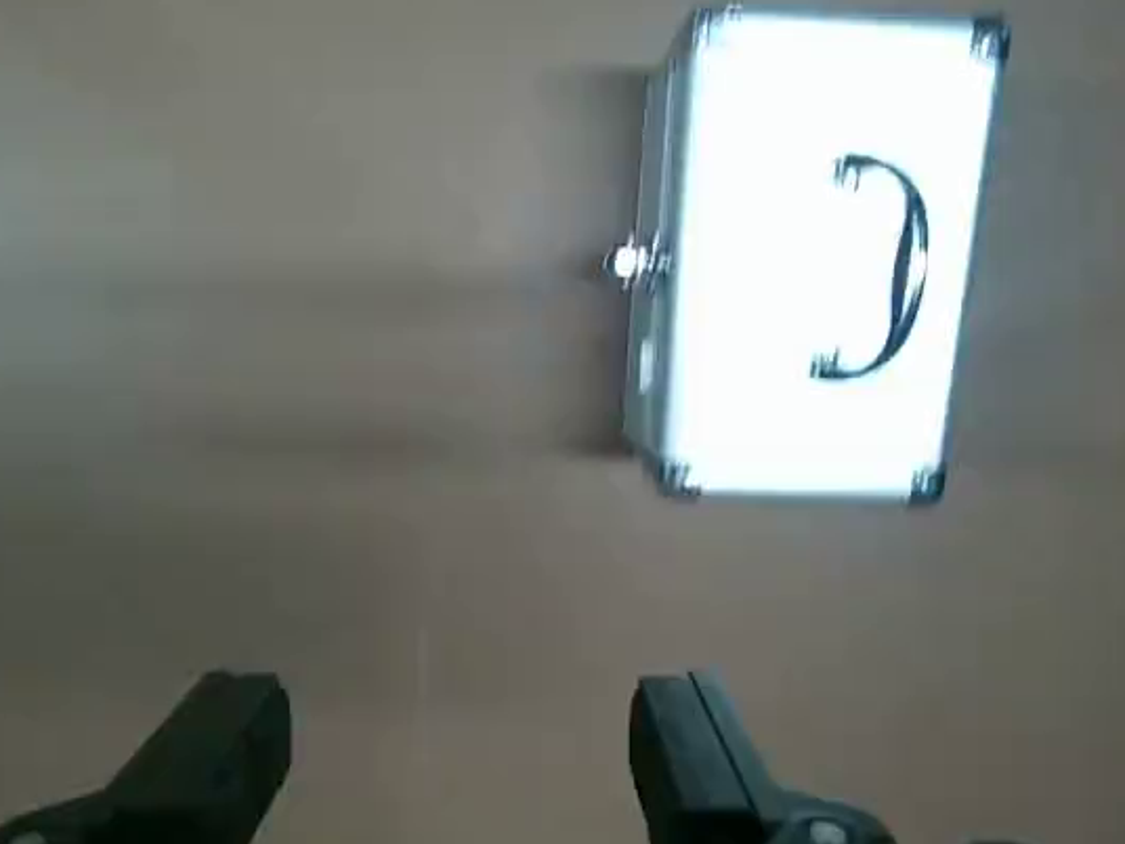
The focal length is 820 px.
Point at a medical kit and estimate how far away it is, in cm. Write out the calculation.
Location: (825, 263)
Opposite edges: (756, 494), (827, 16)
Apparent size = √((827 - 756)² + (494 - 16)²) = 483 px
Real size ≈ 25.7 cm
Distance = focal length × real size / apparent size = 820 × 25.7 / 483 = 43.6 cm
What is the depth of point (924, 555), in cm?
60.4
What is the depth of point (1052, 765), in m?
0.639
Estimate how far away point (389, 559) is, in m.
0.612
